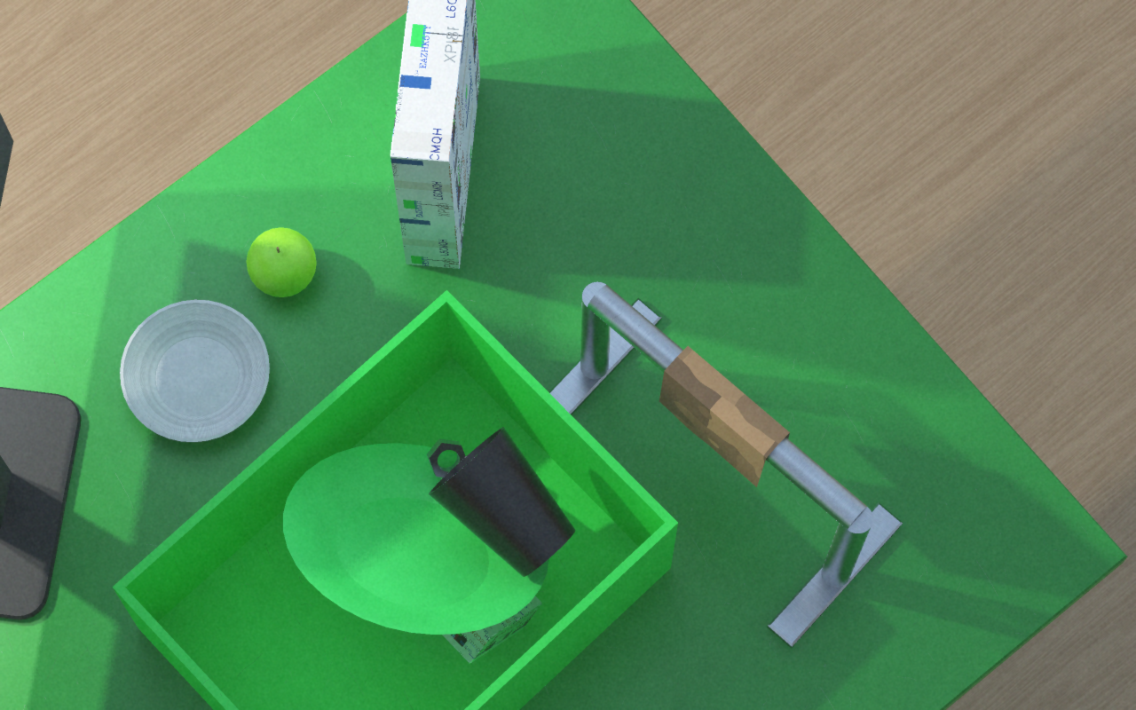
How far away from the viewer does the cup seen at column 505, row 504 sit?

~8.3 ft

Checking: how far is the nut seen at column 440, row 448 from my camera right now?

~8.7 ft

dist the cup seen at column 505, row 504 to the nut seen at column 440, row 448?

~0.5 ft

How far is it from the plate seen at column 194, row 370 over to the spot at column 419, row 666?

~1.2 ft

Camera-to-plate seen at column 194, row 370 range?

~9.1 ft

